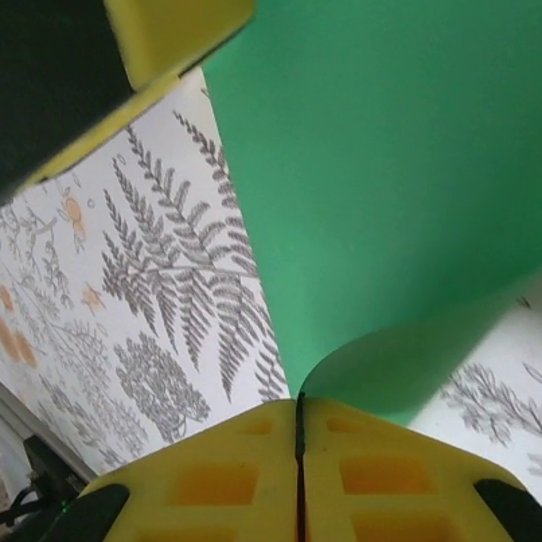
Operator: to point at the paper plane near (424, 101) how must the gripper move in left right and up down
Give it in metres. No need to be exact. Use signs: + is left and up.
Robot: (-0.02, 0.05)
Operator: How far is the paper plane near (424, 101) from me, looking through this camera, in metres? No need to be exact.
Robot: 0.10
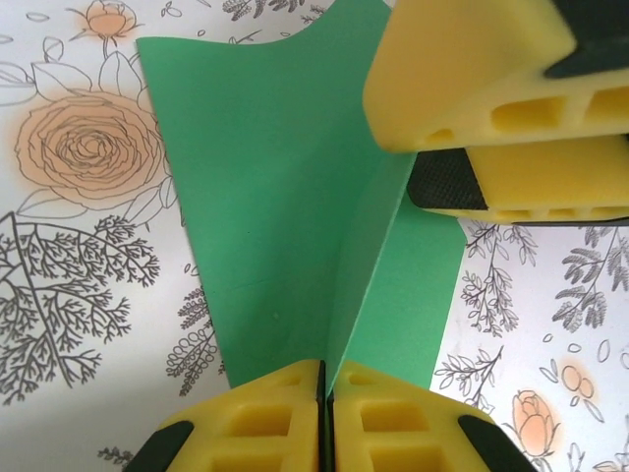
Operator: to point at the paper plane near (286, 217) how must the gripper move in left right and up down
Give it in metres. No need to be exact. Count left and up as positive.
Robot: (0.01, 0.02)
Operator: How far is the paper plane near (286, 217) from me, looking through this camera, in metres? No need to be exact.
Robot: 0.12
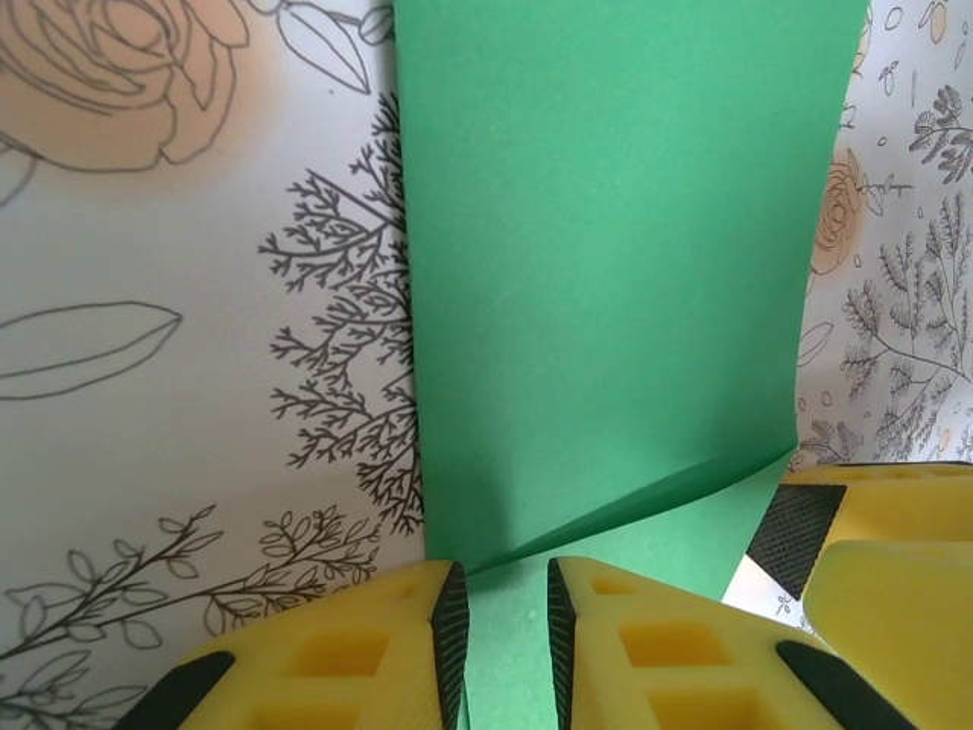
Operator: to point at the paper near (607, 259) how must the gripper move in left right and up down
Give it in metres. No need to be exact. Use signs: + is left and up.
Robot: (-0.02, 0.05)
Operator: How far is the paper from me, looking through this camera, in metres? No need to be exact.
Robot: 0.10
